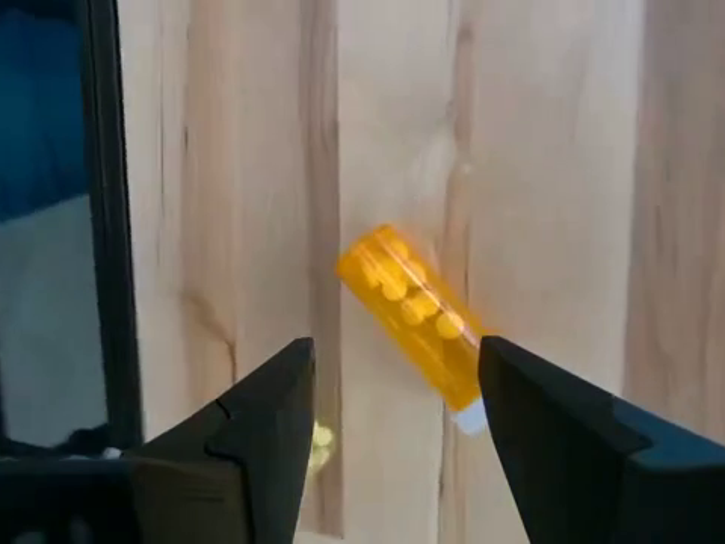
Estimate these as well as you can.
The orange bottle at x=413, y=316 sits 3.6 cm from the gripper's fingertips.
